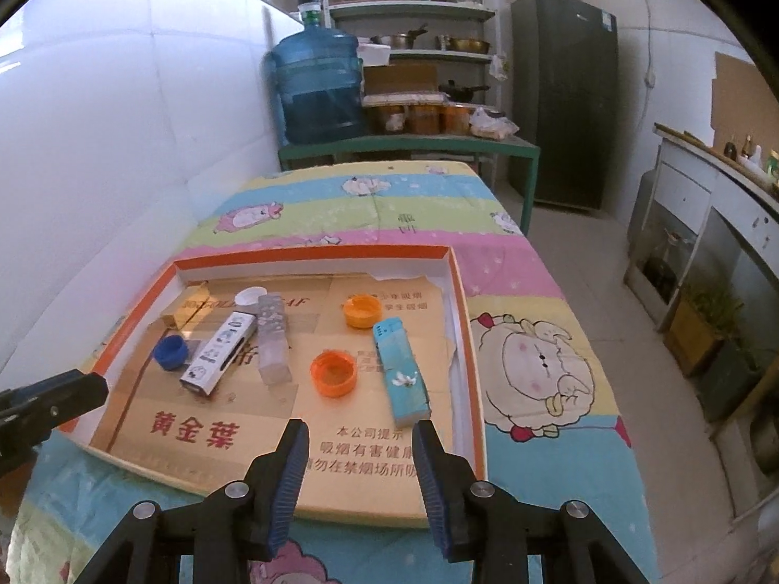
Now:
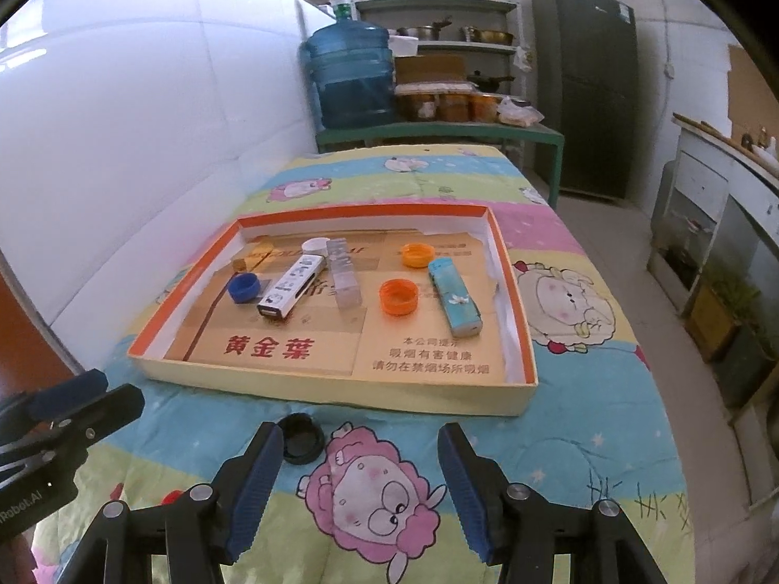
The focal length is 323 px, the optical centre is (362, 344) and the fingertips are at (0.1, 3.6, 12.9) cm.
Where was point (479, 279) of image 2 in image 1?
[434, 343]
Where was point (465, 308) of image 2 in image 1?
[411, 392]
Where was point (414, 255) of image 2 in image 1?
[359, 310]
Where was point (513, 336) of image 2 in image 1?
[467, 430]
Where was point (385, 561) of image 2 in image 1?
out of view
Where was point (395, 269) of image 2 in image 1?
[336, 331]
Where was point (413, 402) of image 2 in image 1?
[342, 513]
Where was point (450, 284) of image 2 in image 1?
[396, 356]
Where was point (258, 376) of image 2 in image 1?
[179, 468]
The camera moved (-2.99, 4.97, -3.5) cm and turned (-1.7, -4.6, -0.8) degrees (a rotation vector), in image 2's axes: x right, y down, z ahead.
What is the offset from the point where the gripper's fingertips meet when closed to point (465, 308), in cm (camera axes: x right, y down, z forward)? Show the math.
Match in image 1: (411, 392)
Lens distortion: small
With the camera's turn undone = (411, 392) rotated by (1.7, 4.6, 0.8) degrees = (437, 384)
Shift in y = 384 - 308 = 76 px
Pixels from centre = 384 - 344 = 40 px
Depth = (focal length · move down - pixels from centre · move ahead) / shift = (323 · 4.97 - 40 · (-3.5)) / 76 = (1605.31 - (-140)) / 76 = 1745.31 / 76 = 23.0 cm
Right of the camera ≈ 7.7 cm
Down from the camera ≈ -2.6 cm
From the fingertips = (right, down, depth) - fingertips = (7.7, -2.6, 23.0) - (0.1, 3.6, 12.9) = (7.6, -6.2, 10.1) cm
If I closed now, would that point be between the fingertips? no
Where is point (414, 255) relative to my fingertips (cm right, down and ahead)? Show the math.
Match in image 1: (359, 310)
Lens distortion: too large to triangulate
Depth ≈ 28.6 cm
Right of the camera ≈ 4.8 cm
Down from the camera ≈ -8.2 cm
From the fingertips = (right, down, depth) - fingertips = (4.8, -8.2, 28.6) - (0.1, 3.6, 12.9) = (4.7, -11.8, 15.7) cm
If I closed now, would that point be between the fingertips? no
